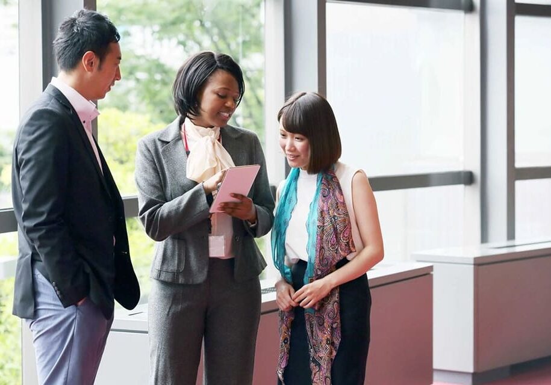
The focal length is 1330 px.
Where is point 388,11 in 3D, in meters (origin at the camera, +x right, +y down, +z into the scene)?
(0.82, -1.32, 9.73)

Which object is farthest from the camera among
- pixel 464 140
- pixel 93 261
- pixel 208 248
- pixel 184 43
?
pixel 464 140

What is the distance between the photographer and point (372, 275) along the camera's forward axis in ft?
24.3

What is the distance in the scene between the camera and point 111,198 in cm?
401

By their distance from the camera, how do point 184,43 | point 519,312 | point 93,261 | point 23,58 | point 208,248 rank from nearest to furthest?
point 93,261 < point 208,248 < point 23,58 < point 184,43 < point 519,312

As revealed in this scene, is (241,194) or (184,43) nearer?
(241,194)

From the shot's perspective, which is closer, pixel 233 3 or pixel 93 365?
pixel 93 365

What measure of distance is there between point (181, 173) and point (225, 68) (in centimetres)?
39

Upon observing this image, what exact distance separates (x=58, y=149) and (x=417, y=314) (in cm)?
441

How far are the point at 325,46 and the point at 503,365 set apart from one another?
241 cm

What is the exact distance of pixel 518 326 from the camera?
9021 millimetres

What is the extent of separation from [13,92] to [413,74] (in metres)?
4.68

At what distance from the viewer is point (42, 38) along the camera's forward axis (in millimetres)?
5975

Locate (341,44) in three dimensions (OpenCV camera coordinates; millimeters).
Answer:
(456, -1023, 9194)

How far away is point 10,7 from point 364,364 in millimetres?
2391

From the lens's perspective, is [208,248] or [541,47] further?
[541,47]

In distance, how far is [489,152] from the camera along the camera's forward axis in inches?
424

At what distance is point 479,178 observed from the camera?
10.8 m

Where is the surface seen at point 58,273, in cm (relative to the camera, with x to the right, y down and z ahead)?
(-59, 22, 366)

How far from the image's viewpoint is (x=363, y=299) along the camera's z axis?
4.80m

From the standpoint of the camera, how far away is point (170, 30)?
7.46m

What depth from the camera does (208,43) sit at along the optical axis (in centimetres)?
787

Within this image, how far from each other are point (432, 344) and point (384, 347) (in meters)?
0.74
